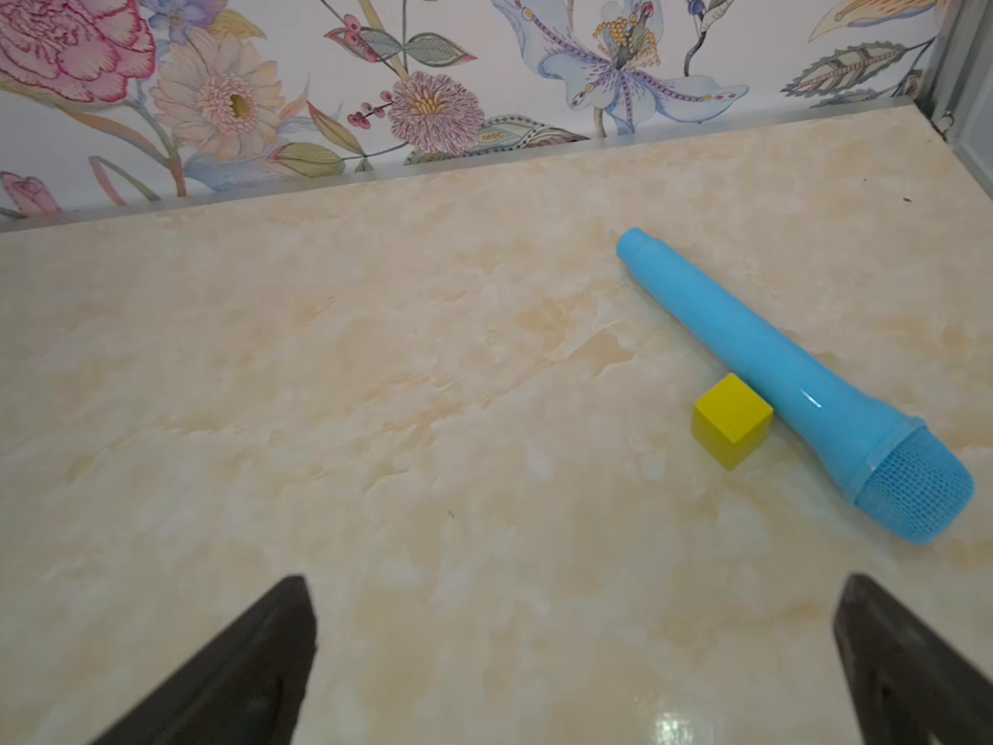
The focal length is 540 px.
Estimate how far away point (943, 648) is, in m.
0.07
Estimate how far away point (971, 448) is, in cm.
28.1
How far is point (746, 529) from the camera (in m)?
0.27
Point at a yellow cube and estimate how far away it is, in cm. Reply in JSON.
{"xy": [731, 415], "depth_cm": 27.9}
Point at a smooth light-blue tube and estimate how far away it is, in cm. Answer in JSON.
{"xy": [849, 425], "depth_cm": 25.3}
